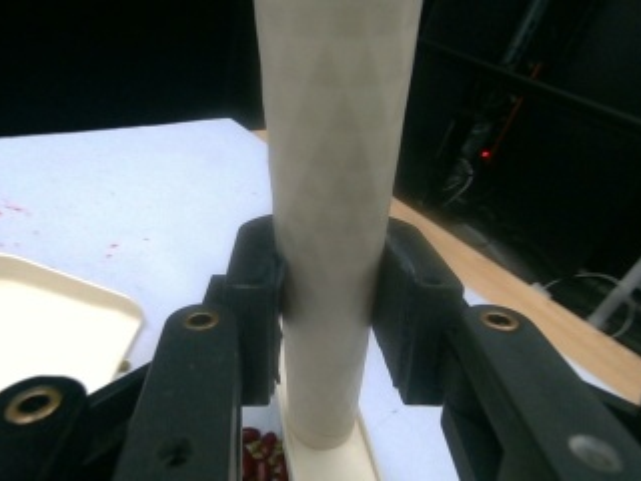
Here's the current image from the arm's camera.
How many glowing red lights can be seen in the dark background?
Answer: One
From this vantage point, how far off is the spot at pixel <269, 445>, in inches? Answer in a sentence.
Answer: The camera is 8.3 inches from the spot at pixel <269, 445>.
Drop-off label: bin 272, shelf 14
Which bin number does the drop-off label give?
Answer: The label gives bin 272.
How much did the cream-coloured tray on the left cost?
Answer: I can't tell its price from the photo.
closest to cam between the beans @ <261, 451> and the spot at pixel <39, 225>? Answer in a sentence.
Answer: It's the beans @ <261, 451>.
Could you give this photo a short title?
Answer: Robot gripper holding a pale cylinder
